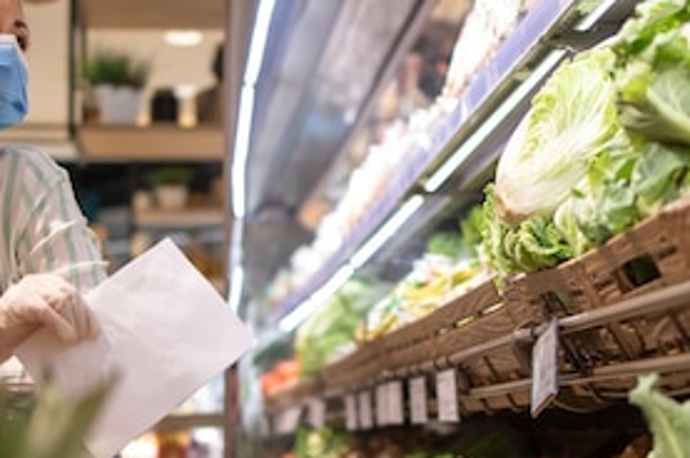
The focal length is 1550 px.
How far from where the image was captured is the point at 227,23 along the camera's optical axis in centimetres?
596

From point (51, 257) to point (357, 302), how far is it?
3053 mm

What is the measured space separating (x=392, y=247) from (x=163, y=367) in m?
2.69

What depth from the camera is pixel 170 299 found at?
7.38ft

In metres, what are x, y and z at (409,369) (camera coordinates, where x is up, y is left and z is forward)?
(-0.33, -0.15, 3.58)

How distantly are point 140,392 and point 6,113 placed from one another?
810 mm

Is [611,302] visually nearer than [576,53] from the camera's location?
Yes

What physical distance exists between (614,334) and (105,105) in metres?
6.75

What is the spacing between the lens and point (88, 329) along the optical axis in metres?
2.20

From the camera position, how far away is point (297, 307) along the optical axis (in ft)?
19.0

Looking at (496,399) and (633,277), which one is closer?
(633,277)

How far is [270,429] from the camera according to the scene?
768 cm

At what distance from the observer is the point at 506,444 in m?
3.72

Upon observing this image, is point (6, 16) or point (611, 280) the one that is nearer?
point (611, 280)

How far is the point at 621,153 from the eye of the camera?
2.16 metres

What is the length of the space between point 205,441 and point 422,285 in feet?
16.9

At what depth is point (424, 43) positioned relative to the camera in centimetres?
491

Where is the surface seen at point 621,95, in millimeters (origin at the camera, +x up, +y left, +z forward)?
(168, -349, 1972)

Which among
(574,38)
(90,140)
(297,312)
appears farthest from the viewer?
(90,140)

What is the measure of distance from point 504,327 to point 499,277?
0.13 m

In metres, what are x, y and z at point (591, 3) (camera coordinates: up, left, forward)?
(0.35, -0.39, 2.46)

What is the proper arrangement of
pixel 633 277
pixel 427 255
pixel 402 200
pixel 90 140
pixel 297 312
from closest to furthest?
pixel 633 277 < pixel 402 200 < pixel 427 255 < pixel 297 312 < pixel 90 140

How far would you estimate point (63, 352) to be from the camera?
220 centimetres
